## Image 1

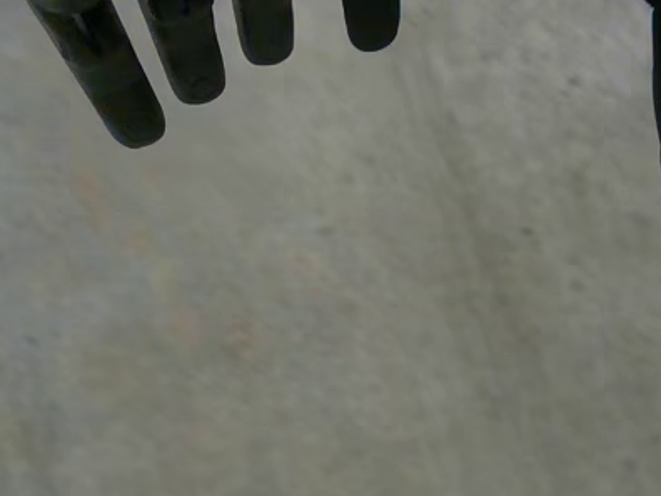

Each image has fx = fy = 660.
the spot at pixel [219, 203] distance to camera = 696 mm
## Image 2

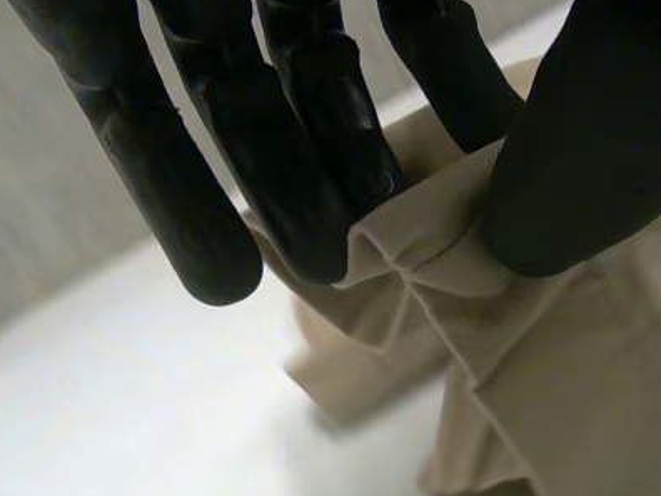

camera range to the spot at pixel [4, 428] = 481 mm
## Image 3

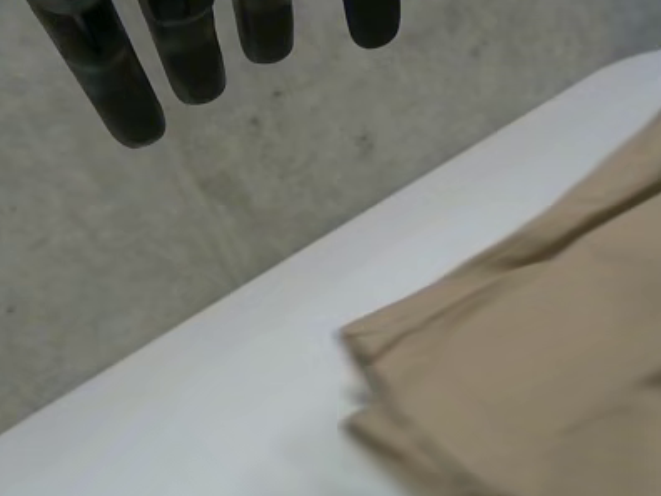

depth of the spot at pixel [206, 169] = 725 mm
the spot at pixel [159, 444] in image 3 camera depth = 498 mm
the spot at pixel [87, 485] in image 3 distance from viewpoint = 479 mm
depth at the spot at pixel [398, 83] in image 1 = 728 mm
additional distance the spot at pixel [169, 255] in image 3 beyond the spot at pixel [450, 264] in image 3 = 123 mm
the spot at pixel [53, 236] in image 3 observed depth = 668 mm
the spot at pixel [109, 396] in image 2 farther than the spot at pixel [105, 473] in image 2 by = 85 mm
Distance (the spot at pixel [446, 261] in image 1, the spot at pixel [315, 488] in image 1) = 270 mm
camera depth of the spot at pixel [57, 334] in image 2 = 610 mm
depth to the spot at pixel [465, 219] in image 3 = 670 mm
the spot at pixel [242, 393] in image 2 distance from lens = 347 mm
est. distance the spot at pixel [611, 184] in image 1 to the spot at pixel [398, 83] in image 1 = 265 mm
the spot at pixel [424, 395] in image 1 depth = 667 mm
